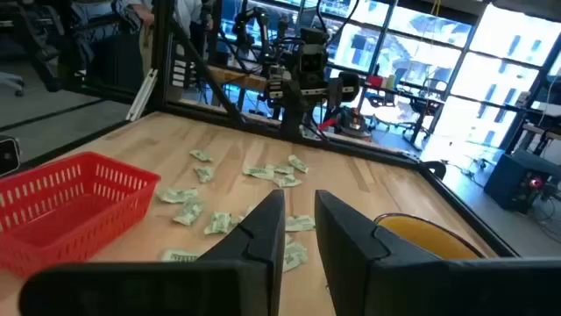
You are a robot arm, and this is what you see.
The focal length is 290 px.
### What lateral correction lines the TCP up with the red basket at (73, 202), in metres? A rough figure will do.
That's 0.26 m left.

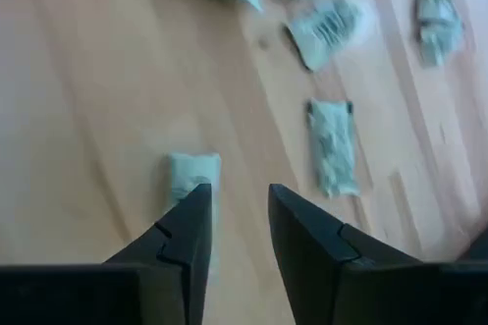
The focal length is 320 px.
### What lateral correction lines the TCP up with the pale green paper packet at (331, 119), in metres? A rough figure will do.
That's 0.06 m right.

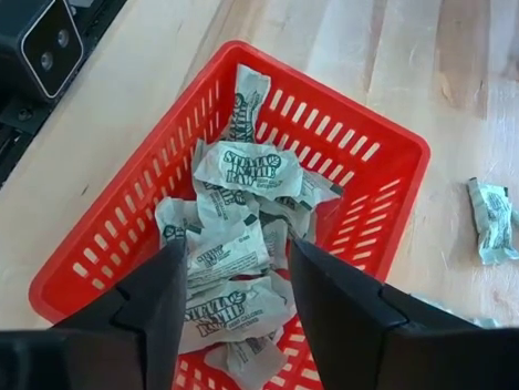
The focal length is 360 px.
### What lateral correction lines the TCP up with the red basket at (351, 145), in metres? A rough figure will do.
That's 0.06 m right.

